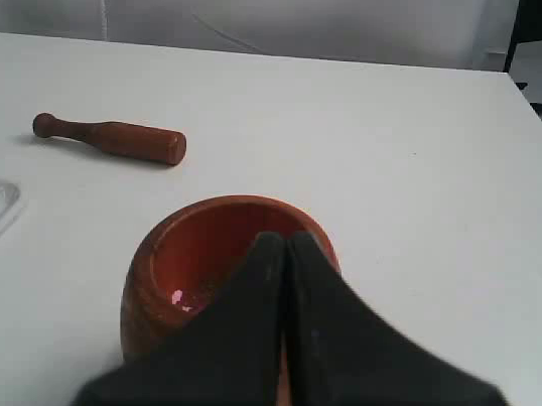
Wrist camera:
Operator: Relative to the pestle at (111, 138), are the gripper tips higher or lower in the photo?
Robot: lower
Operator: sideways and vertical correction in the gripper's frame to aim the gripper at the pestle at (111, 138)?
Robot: left: 15.1 centimetres, down: 7.2 centimetres
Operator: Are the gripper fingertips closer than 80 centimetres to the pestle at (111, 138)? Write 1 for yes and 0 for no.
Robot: 1
